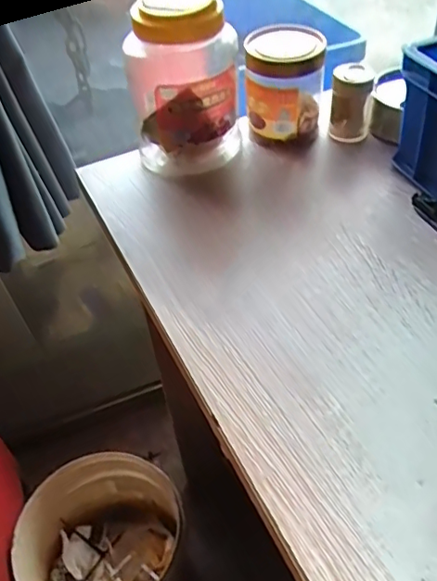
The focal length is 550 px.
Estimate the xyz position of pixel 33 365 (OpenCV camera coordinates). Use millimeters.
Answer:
(-455, 186, 1383)

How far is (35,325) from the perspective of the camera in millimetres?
1314

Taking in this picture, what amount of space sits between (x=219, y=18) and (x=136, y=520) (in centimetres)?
86.2

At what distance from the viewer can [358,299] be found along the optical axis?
1.520 feet

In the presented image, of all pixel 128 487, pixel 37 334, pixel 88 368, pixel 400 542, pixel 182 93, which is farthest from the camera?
pixel 88 368

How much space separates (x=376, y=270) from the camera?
489mm

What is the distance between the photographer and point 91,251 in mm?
1317

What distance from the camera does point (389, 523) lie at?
340 mm

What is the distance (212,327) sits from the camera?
45.6 cm

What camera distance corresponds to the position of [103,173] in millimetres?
632

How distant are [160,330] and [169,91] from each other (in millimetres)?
239

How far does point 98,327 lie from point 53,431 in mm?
303

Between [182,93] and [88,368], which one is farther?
[88,368]

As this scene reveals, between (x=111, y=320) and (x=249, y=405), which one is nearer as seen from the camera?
(x=249, y=405)

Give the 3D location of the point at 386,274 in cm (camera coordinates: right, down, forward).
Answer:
(14.9, -1.4, 48.5)

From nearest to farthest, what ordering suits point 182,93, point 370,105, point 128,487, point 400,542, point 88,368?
point 400,542, point 182,93, point 370,105, point 128,487, point 88,368

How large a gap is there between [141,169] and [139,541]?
684mm

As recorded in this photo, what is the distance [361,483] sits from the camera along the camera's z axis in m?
0.359

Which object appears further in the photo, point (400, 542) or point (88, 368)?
point (88, 368)

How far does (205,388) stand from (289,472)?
3.48 inches

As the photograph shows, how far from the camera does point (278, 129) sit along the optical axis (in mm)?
621

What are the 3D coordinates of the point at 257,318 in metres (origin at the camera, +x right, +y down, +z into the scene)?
(0.033, 0.023, 0.460)

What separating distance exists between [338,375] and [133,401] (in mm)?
863
